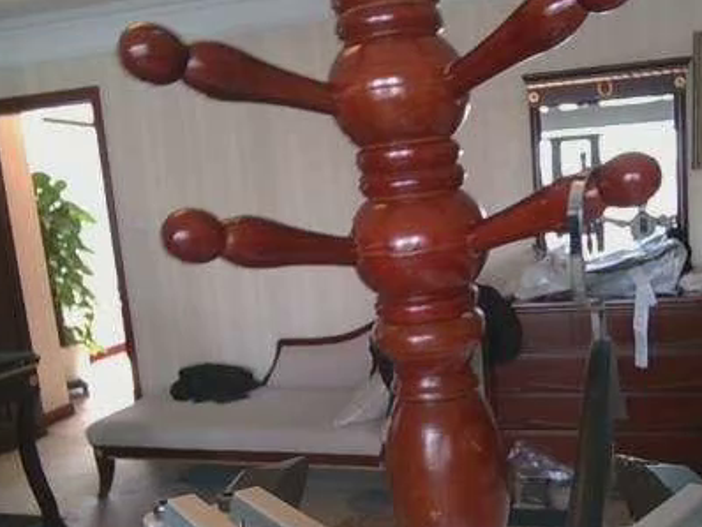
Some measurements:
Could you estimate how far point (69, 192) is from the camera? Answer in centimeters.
About 510.9 cm.
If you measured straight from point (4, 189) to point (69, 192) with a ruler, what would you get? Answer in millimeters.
About 562 mm.
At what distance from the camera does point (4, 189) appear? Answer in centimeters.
About 458.1 cm.
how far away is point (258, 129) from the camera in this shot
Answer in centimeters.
About 383.3 cm.
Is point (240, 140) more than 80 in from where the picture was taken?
Yes.
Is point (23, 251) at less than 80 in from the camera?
No.
